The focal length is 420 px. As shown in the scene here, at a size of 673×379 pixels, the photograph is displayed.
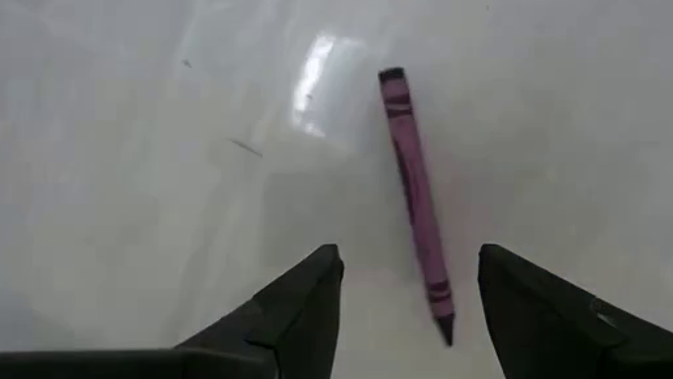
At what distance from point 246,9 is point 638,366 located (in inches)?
4.93

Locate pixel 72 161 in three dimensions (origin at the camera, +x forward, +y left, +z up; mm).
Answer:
(136, 80, 9)

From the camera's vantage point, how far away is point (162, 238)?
0.446 ft

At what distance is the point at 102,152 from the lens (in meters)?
0.135

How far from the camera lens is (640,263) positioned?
119 millimetres

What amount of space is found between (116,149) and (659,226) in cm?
16.5

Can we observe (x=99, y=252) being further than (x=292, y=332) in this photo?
Yes

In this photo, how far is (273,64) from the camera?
128 mm

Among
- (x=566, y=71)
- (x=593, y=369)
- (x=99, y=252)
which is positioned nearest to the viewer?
(x=593, y=369)

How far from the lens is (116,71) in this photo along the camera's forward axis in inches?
5.19

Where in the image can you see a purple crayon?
(416,201)

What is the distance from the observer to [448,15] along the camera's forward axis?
120 mm

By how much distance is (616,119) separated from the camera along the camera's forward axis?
116 mm

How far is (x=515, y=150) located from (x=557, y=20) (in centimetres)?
3.9

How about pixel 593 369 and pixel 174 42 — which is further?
pixel 174 42

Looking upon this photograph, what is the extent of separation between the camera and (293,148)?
0.130 meters

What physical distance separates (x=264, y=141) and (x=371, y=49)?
42mm

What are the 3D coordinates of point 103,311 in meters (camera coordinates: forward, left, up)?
(0.140, 0.074, -0.039)
